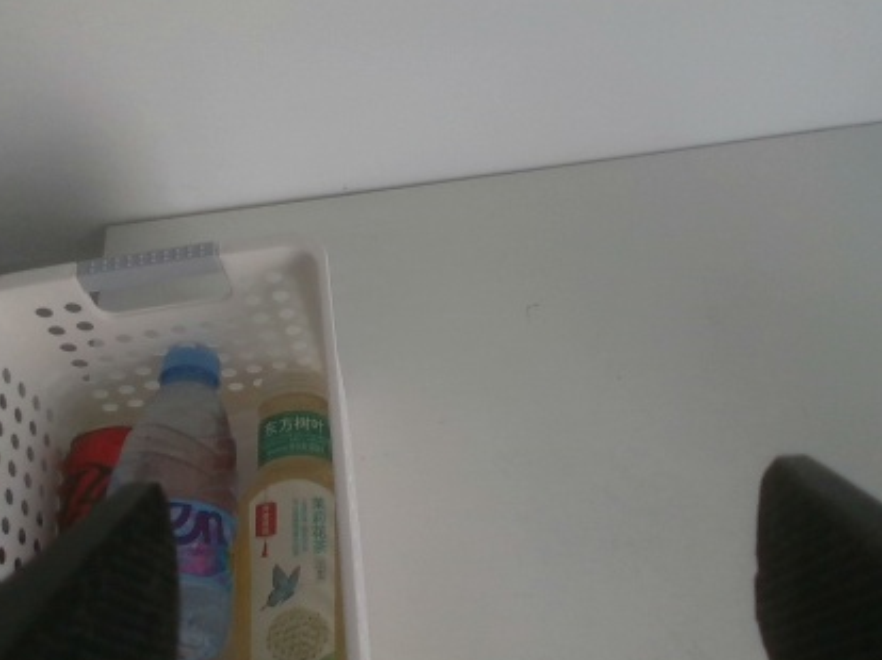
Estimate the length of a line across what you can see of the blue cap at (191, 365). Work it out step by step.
True span ≈ 3.1 cm
Opposite edges: (163, 364), (220, 366)
Span in pixels = √((220 - 163)² + (366 - 364)²) = 57 px
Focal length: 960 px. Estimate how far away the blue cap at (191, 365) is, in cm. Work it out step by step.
Distance = focal length · true span / span in pixels = 960 · 3.1 / 57 = 52.2 cm
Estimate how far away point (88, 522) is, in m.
0.103
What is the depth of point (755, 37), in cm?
60.6
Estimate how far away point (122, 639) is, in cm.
10.1
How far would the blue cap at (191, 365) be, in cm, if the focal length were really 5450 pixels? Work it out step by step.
Distance = focal length · true span / span in pixels = 5450 · 3.1 / 57 = 296.4 cm
